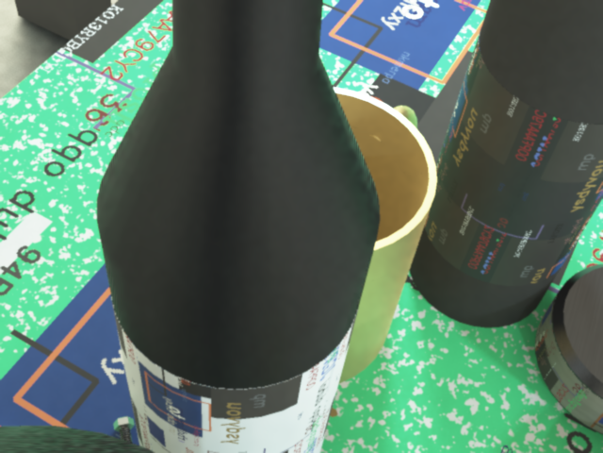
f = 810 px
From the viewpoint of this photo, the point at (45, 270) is 16.4 inches away.
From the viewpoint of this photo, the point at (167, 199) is 7.2 inches away.
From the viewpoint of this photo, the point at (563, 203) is 13.3 inches away.
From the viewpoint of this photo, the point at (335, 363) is 9.7 inches away.
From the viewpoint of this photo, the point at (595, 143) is 12.2 inches away.
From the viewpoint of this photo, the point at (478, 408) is 15.4 inches away.
